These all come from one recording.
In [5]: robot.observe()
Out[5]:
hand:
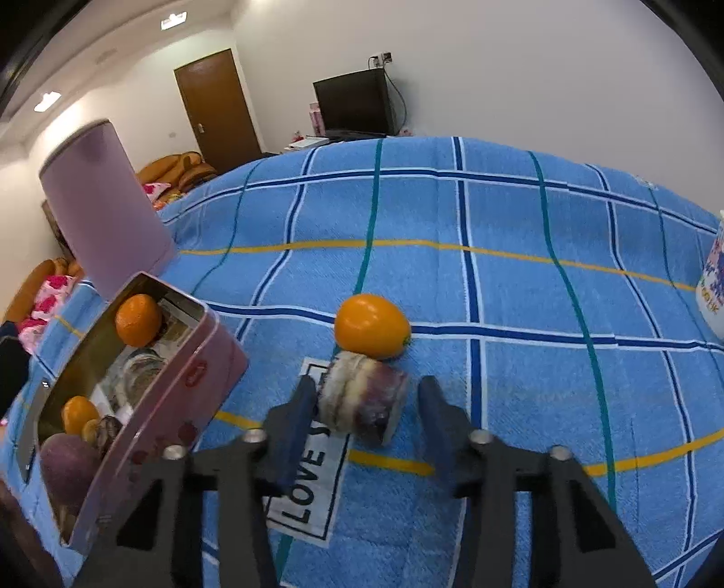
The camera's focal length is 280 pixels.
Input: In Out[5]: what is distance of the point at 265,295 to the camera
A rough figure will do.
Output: roughly 0.20 m
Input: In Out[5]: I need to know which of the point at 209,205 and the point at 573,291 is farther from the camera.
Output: the point at 209,205
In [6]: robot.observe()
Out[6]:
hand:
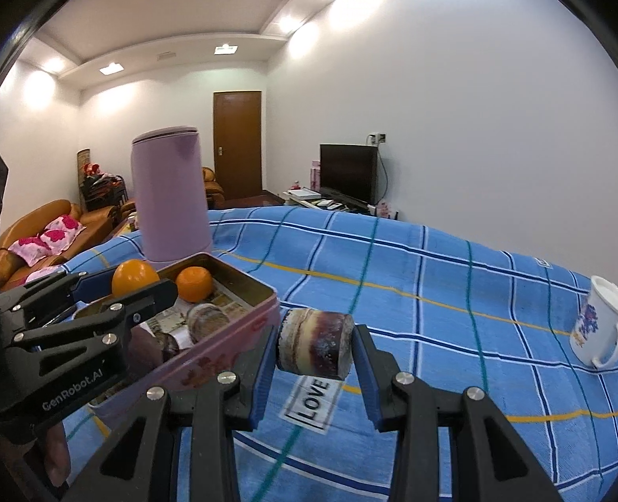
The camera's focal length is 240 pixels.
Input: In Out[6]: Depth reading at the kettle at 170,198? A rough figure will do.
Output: roughly 0.33 m
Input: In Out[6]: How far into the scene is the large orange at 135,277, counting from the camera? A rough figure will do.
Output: roughly 0.12 m
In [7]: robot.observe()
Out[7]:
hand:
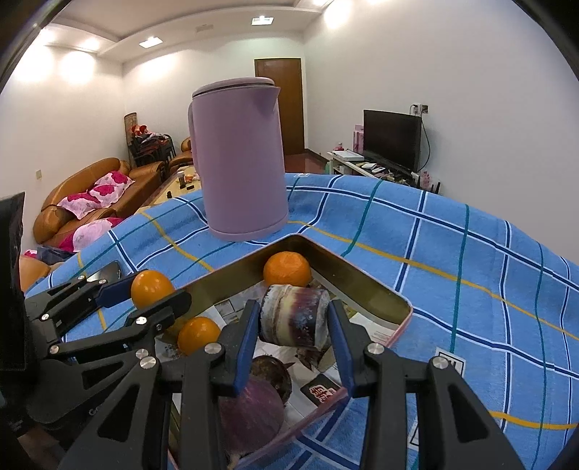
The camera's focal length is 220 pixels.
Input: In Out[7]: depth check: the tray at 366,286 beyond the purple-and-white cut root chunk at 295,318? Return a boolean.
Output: true
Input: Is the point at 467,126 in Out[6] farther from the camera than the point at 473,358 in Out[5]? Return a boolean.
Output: true
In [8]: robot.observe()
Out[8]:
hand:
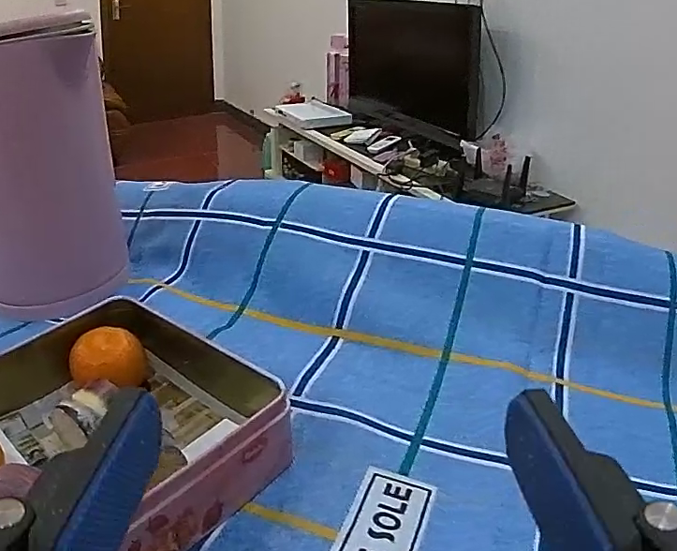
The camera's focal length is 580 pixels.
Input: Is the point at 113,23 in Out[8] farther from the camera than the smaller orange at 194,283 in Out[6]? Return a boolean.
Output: true
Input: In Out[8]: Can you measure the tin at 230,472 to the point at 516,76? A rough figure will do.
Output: roughly 1.72 m
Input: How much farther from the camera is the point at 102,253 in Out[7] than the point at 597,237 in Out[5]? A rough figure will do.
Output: 0.09 m
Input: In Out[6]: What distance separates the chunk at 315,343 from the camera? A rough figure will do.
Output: roughly 0.10 m
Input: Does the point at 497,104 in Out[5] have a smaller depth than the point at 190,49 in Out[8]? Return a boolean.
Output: true
